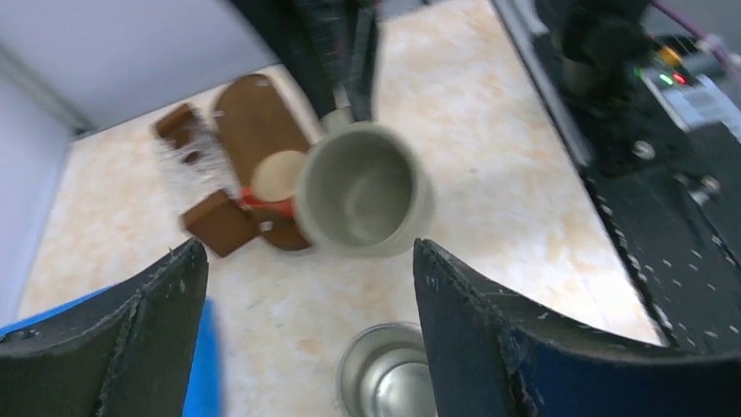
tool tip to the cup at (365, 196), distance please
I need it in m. Around 0.109 meters.
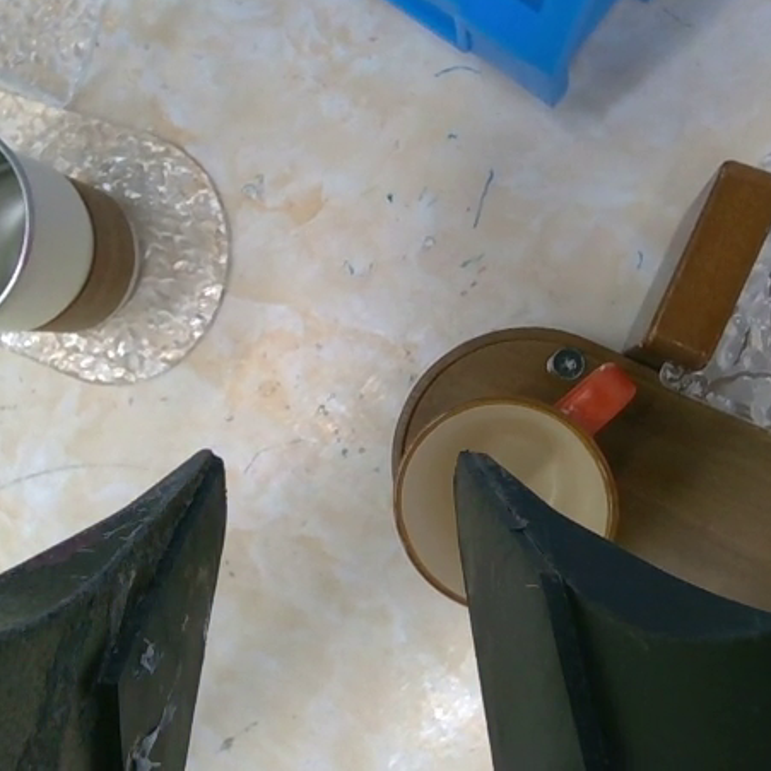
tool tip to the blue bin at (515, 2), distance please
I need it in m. Around 0.178 meters.
